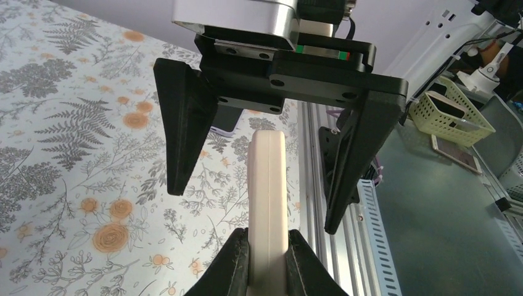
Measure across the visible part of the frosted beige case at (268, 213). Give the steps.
Real size: about 1.2 cm
Edge pixels: (249, 213), (286, 213)
Size in pixels = 286 - 249 = 37 px
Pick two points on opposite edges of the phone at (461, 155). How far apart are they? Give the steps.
Real size: about 16.4 cm
Edge pixels: (431, 139), (480, 166)
Size in pixels = sqrt((480 - 431)^2 + (166 - 139)^2) = 56 px
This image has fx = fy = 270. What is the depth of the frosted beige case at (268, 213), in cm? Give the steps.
Depth = focal length * real size / size in pixels = 270 * 1.2 / 37 = 8.8 cm
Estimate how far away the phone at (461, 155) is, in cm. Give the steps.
Depth = focal length * real size / size in pixels = 270 * 16.4 / 56 = 79.1 cm
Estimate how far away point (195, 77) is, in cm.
16.5
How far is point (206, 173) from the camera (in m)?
0.449
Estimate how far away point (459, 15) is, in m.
0.322
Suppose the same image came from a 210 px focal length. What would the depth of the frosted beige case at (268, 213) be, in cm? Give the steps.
Depth = focal length * real size / size in pixels = 210 * 1.2 / 37 = 6.8 cm
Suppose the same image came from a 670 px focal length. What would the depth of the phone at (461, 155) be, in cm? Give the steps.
Depth = focal length * real size / size in pixels = 670 * 16.4 / 56 = 196.2 cm
